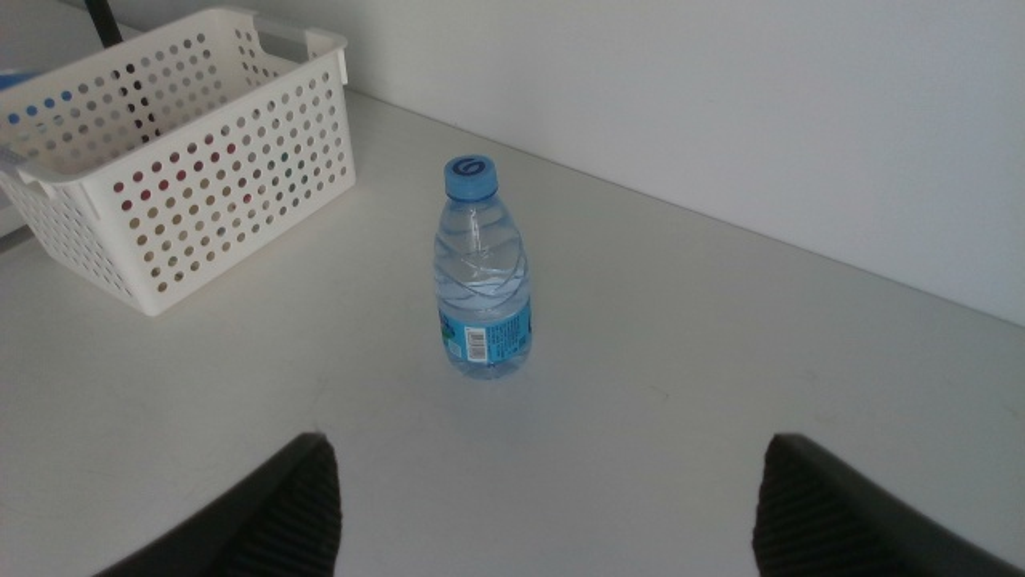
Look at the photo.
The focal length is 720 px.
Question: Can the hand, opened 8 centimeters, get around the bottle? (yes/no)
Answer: yes

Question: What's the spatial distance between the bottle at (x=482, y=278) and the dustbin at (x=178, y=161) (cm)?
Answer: 25.6 centimeters

